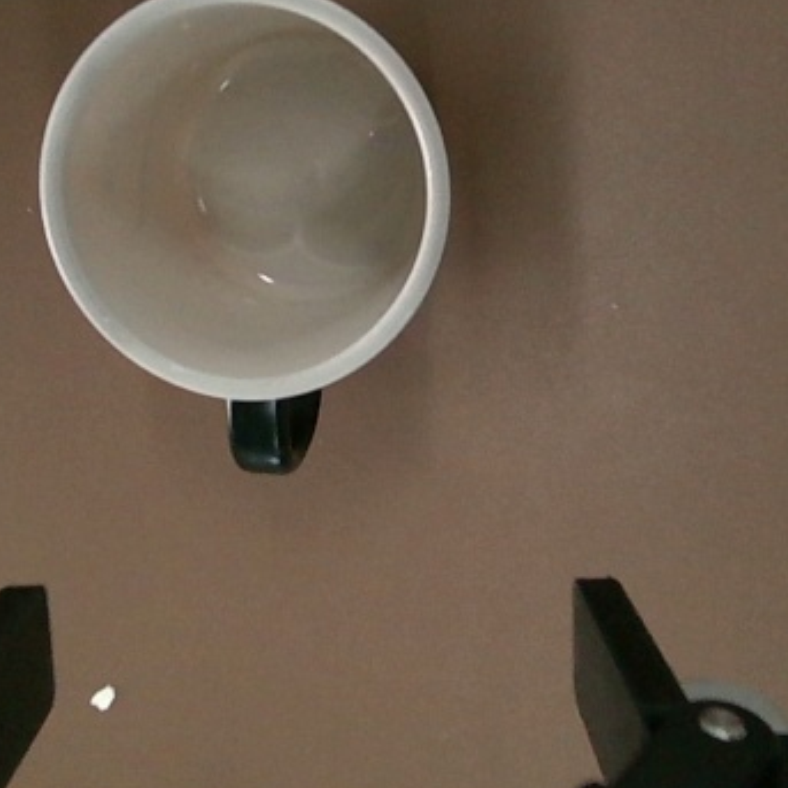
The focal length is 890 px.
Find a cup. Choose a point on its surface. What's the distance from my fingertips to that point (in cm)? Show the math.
Where the fingertips would meet: pixel (314, 593), depth ~ 16.4 cm
Cup: pixel (246, 164), depth ~ 28.6 cm
Forward = object depth - fingertip depth = 28.6 - 16.4 = 12.2 cm
Right of the fingertips ~ -3.0 cm
Down from the fingertips ~ -9.4 cm
Total distance = sqrt(forward**2 + right**2 + down**2) = sqrt(12.2**2 + (-3.0)**2 + (-9.4)**2) = 15.7 cm
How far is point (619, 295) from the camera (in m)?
0.28
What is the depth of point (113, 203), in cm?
23.8
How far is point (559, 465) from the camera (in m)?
0.29
